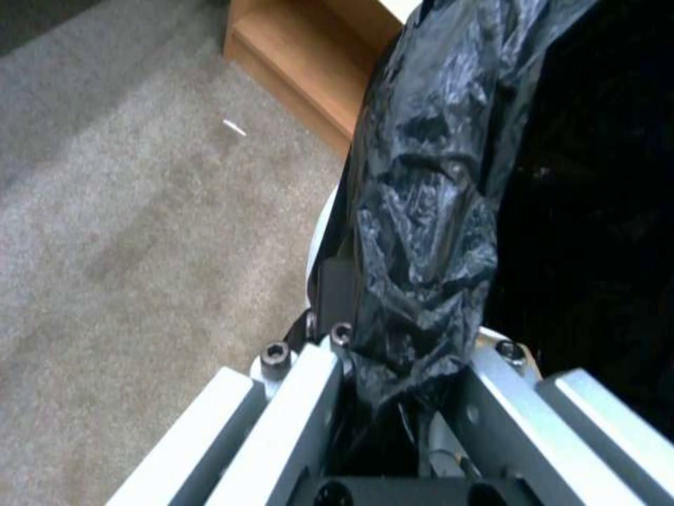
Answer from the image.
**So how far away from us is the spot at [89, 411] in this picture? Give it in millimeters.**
437 millimeters.

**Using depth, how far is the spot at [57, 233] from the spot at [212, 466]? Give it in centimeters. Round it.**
57 centimeters.

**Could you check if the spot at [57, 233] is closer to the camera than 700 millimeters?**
Yes.

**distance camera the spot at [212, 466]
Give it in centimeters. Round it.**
7 centimeters.

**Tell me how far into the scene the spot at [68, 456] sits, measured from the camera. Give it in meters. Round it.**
0.41 meters.

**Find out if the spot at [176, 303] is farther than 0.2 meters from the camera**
Yes.

